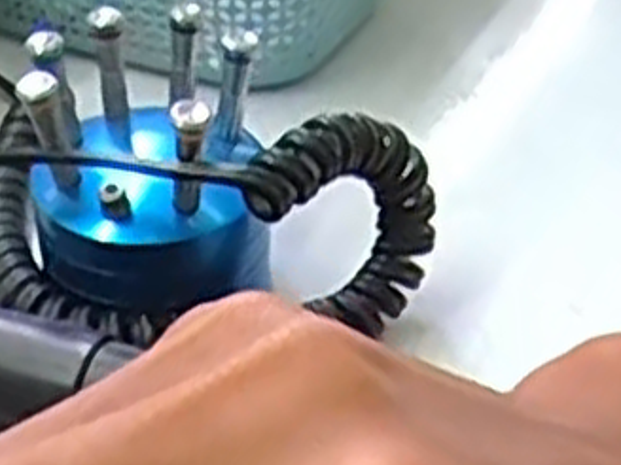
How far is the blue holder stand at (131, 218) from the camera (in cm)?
32.0
